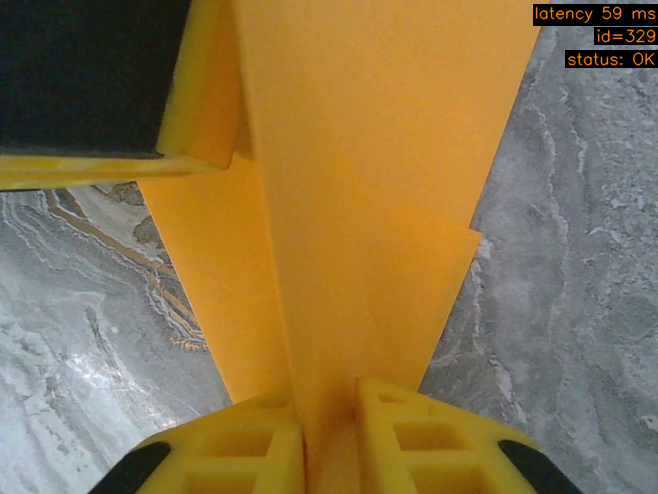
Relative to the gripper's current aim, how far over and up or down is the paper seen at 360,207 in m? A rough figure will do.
Approximately 0.01 m right and 0.04 m up.
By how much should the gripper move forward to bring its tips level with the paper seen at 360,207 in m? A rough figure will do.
Approx. 0.02 m.
